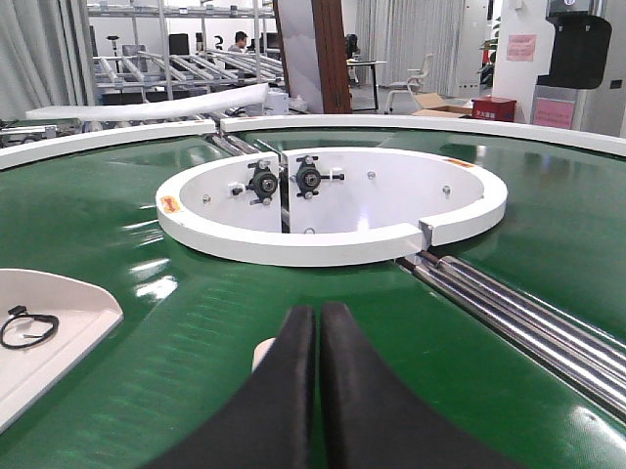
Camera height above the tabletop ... 30.1 centimeters
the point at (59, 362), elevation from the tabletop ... 0.0 centimeters
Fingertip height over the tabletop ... 23.0 centimeters
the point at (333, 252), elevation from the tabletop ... 2.7 centimeters
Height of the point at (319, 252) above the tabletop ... 2.8 centimeters
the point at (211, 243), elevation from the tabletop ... 2.5 centimeters
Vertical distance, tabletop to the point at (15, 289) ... 3.3 centimeters
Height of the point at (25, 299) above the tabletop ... 2.1 centimeters
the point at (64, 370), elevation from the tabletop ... 0.0 centimeters
